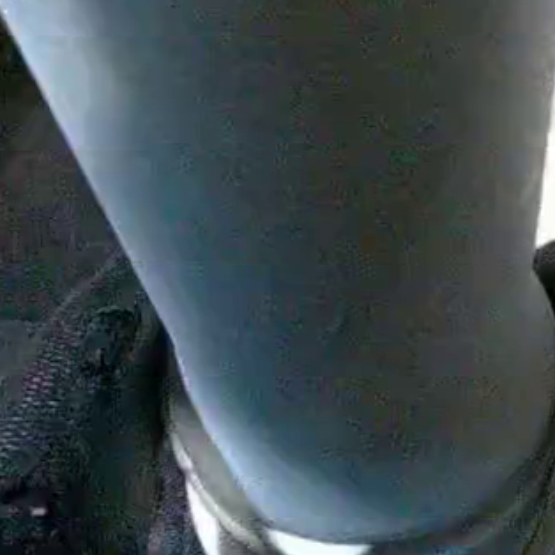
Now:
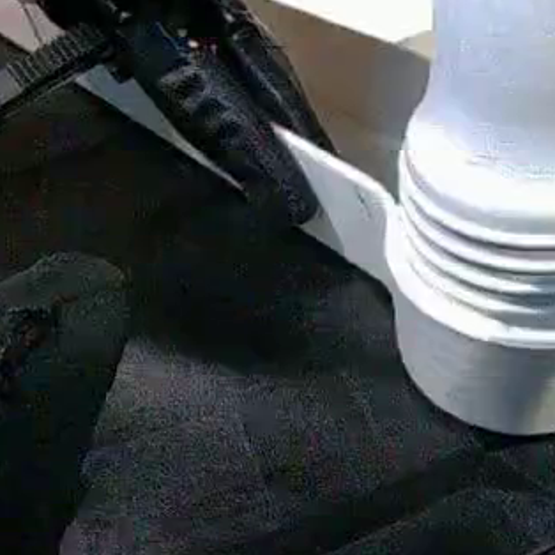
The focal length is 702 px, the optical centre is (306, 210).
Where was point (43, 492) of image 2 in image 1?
on the gripper
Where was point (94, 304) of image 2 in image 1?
on the gripper
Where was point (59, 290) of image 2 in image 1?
on the gripper
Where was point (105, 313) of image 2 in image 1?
on the gripper
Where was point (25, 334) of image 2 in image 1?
on the gripper
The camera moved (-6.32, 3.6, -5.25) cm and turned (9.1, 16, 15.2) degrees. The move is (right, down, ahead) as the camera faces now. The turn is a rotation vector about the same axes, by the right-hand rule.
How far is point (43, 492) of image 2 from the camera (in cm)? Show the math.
Same point in image 1: it moves with the camera, so can't triangulate
Estimated depth ≈ 7.6 cm
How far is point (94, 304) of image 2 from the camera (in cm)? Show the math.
Same point in image 1: it moves with the camera, so can't triangulate
Estimated depth ≈ 8.6 cm
